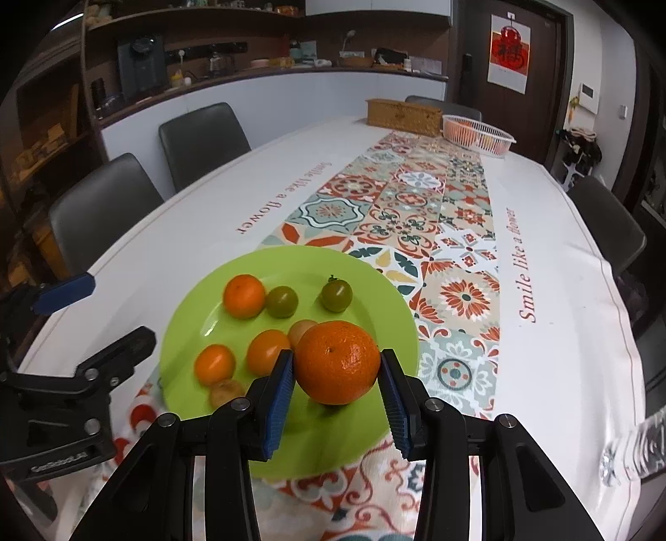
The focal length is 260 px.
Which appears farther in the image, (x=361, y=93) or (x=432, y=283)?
(x=361, y=93)

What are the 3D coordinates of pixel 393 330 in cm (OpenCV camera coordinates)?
(4.6, 3.5, 20.4)

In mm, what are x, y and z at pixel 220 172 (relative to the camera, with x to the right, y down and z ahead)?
(-263, -258, 498)

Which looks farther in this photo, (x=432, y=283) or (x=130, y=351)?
(x=432, y=283)

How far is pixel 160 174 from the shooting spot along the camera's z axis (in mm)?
744

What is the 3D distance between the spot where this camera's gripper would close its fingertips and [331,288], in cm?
9.7

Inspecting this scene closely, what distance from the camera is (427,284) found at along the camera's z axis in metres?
0.26

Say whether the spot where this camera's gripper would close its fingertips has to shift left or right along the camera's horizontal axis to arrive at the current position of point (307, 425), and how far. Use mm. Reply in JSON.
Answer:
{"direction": "left", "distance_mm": 22}

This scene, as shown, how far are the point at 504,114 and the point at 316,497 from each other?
2410mm

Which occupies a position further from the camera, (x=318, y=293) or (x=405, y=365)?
(x=318, y=293)

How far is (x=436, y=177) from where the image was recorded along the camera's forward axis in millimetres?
451

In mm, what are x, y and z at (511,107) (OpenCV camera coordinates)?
(1397, -1436, 1314)

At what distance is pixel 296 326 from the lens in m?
0.19

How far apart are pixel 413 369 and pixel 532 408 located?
12.9 cm

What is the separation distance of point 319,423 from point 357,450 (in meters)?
0.03

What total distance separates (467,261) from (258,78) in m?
1.37

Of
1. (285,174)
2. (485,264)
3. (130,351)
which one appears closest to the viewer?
(130,351)

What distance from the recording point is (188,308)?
0.22m

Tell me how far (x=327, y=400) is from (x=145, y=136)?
41.31 inches

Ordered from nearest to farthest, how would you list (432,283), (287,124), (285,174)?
1. (432,283)
2. (285,174)
3. (287,124)

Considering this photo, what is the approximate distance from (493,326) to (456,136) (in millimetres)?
694

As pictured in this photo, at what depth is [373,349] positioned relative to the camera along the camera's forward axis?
10.9 cm

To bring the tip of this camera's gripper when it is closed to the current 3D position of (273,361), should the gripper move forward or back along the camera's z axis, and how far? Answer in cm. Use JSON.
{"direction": "forward", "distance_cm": 4.7}

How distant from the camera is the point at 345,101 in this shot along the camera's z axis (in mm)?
1515

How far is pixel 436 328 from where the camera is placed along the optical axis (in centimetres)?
22.4

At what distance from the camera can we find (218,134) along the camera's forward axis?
83.9 centimetres

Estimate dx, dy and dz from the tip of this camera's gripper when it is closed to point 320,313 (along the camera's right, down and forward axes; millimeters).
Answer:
(-16, -12, 101)
